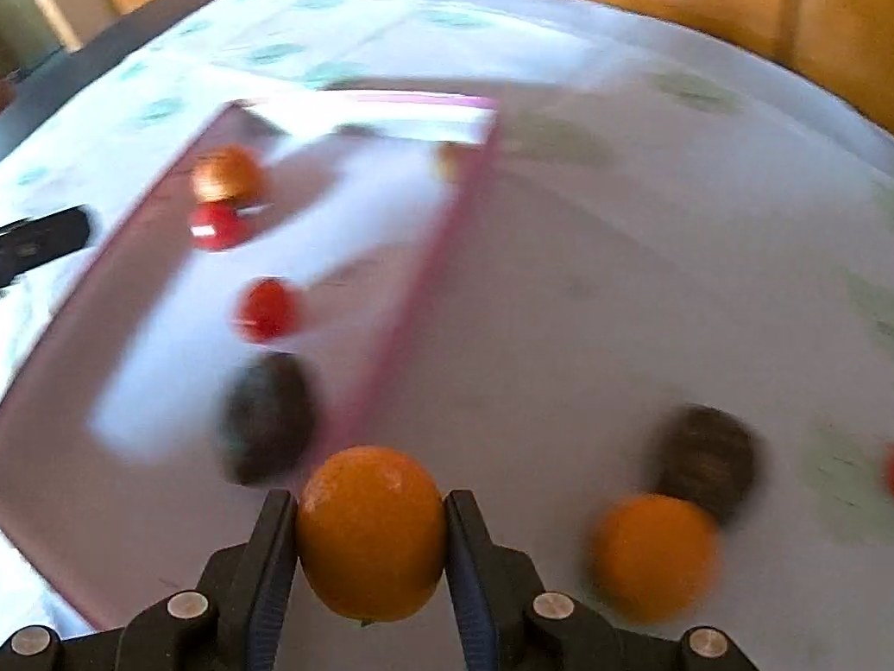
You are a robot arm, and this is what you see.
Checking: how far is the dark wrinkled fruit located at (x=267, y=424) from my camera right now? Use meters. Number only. 0.177
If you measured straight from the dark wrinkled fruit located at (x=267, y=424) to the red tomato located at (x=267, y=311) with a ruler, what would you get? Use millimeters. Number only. 61
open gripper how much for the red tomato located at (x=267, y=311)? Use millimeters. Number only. 27
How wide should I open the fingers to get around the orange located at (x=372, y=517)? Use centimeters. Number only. 3.0
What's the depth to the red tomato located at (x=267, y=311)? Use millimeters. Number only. 219
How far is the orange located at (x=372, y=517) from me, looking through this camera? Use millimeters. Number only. 99
